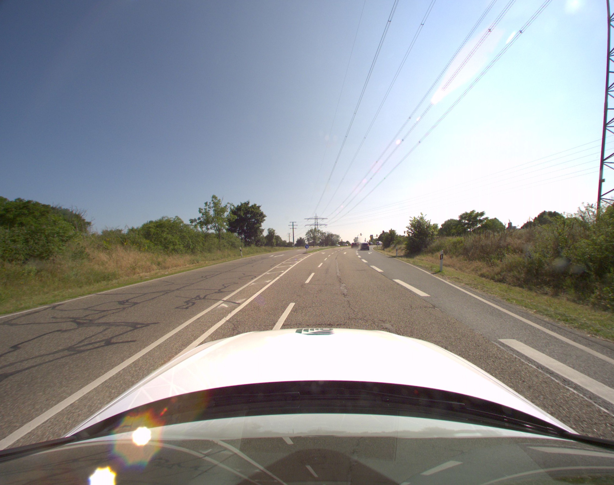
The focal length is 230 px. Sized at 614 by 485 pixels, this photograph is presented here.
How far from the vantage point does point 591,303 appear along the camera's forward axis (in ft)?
19.0

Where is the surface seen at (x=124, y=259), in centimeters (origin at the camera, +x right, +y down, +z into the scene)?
(-1080, 103, 1327)

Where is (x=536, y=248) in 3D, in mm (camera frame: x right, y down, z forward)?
(9004, 300, 9175)

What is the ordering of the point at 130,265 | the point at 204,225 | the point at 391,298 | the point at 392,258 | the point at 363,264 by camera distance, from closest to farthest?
1. the point at 391,298
2. the point at 130,265
3. the point at 363,264
4. the point at 392,258
5. the point at 204,225

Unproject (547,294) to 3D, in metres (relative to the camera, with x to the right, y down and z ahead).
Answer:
(7.25, 1.63, 7.07)

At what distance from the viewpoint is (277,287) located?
26.2ft

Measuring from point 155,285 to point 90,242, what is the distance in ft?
25.1

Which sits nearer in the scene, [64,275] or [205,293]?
[205,293]

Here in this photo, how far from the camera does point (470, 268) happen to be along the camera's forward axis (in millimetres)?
12648

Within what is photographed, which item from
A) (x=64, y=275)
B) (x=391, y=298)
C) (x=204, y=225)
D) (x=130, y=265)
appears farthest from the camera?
(x=204, y=225)

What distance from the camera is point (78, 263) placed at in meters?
10.1

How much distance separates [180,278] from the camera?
10542mm

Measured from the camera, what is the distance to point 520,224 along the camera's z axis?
13.6 m

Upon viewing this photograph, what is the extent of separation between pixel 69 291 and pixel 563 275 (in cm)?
1708

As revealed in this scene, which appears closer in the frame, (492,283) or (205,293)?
(205,293)

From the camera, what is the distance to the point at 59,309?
5.60m

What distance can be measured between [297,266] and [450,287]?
383 inches

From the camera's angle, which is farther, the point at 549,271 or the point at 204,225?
the point at 204,225

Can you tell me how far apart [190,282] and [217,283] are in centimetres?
128

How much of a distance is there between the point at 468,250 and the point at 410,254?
30.4 ft

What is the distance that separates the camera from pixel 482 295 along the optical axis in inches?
252

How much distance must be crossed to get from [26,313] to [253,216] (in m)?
34.5

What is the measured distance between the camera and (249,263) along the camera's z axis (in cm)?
1783
